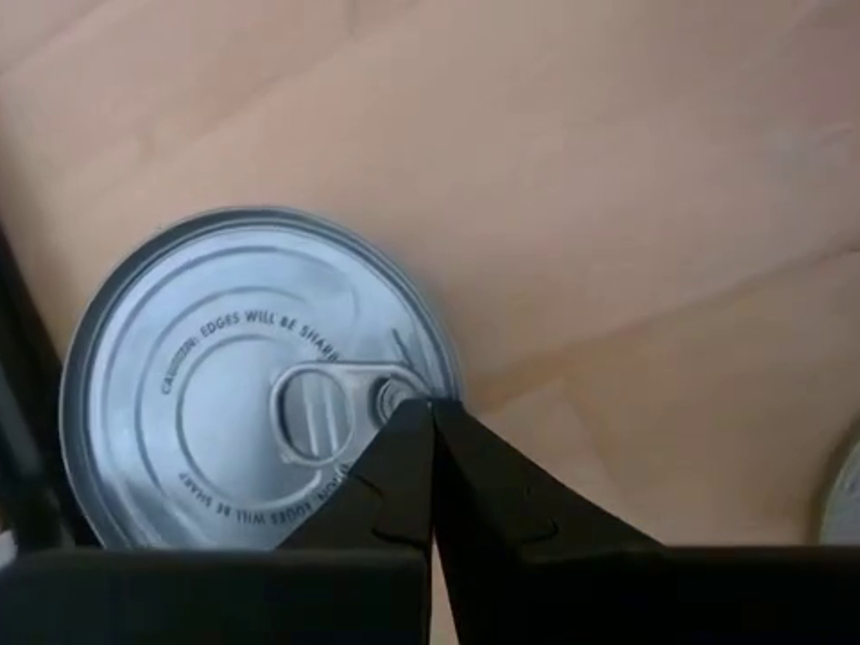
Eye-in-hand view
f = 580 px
Align with the silvery pull-tab tin located at x=257, y=396: left or right? left
